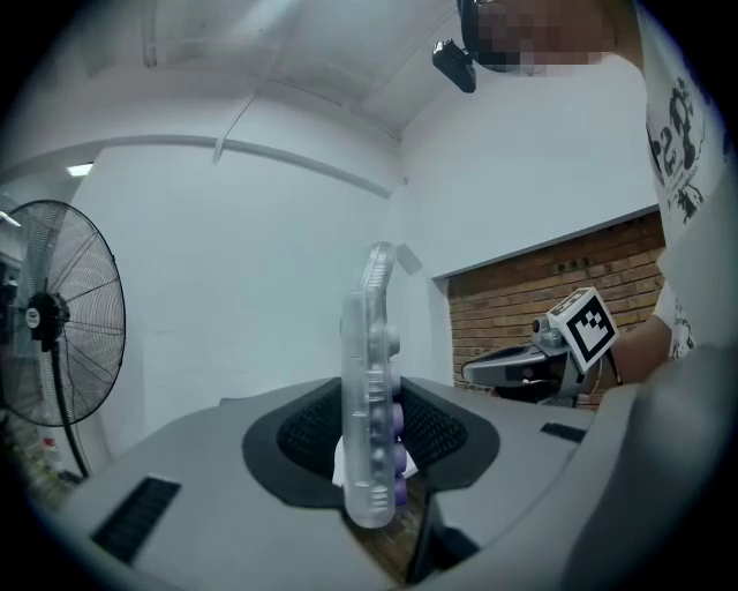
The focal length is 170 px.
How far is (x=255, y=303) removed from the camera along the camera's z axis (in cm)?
74.7

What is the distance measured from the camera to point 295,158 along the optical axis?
948mm

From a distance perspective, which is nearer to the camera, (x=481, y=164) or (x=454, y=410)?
(x=454, y=410)

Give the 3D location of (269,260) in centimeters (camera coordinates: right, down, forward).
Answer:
(-51.9, -17.8, 81.4)

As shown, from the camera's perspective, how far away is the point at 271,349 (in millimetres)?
750

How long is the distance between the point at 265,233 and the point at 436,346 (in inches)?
49.27

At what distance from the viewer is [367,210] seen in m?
1.22

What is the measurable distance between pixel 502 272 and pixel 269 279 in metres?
1.34

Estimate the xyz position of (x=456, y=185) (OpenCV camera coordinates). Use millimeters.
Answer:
(622, -797, 1067)

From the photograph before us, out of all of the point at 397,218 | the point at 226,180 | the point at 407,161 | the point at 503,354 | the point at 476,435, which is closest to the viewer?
the point at 476,435

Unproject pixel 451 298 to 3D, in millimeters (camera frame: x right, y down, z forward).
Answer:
(604, 26, 1227)

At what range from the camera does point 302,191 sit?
3.190 feet

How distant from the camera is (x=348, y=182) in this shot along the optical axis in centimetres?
117.6

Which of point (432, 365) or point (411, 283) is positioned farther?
point (411, 283)

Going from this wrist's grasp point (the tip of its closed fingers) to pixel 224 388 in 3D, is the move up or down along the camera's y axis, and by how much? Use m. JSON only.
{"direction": "down", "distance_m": 0.373}

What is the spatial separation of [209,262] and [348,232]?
0.81 m

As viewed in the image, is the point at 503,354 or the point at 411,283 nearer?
the point at 503,354

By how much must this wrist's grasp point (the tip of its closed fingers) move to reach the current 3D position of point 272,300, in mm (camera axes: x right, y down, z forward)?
(-489, -25, 684)

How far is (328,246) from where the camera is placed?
1.01 meters

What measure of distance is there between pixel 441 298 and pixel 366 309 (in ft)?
4.10

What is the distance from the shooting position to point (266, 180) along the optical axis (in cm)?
85.3

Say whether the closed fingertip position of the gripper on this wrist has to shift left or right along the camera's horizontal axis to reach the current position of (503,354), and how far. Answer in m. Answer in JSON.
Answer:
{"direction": "right", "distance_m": 0.177}

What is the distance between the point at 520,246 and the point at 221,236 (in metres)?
1.55

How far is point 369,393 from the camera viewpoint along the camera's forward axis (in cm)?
8.1

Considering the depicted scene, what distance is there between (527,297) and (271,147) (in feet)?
5.96

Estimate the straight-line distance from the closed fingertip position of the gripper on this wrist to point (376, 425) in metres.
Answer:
0.04

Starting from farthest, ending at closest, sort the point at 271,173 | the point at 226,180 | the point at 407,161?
the point at 407,161
the point at 271,173
the point at 226,180
